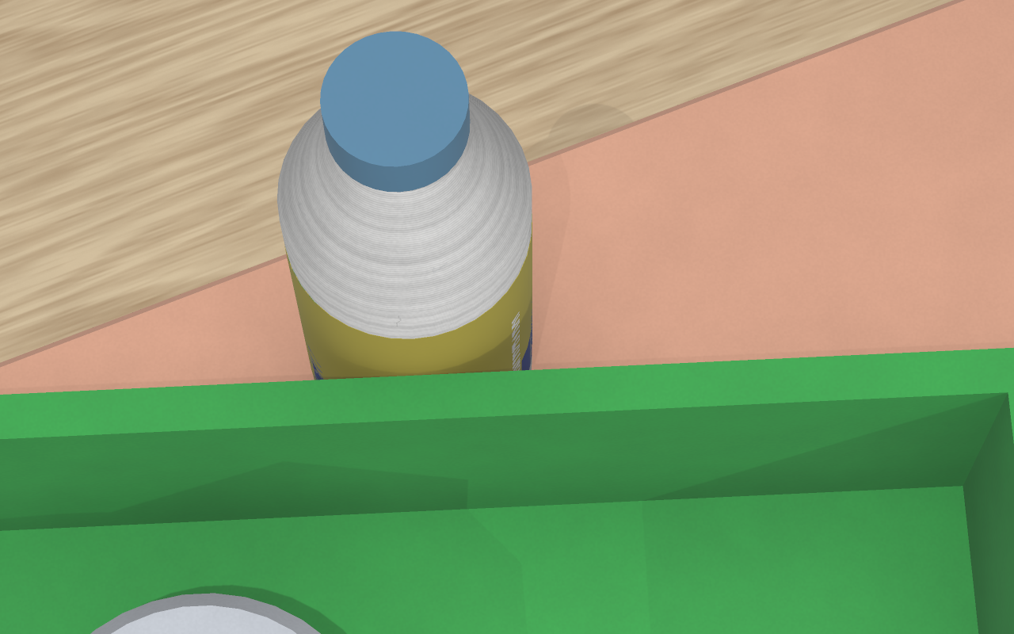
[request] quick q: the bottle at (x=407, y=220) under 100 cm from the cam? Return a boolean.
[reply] True
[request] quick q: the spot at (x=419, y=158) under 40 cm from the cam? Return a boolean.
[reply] False
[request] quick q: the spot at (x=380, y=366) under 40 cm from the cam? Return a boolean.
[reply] False
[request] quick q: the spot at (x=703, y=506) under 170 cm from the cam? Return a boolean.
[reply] True
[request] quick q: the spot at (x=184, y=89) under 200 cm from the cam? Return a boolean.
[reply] True
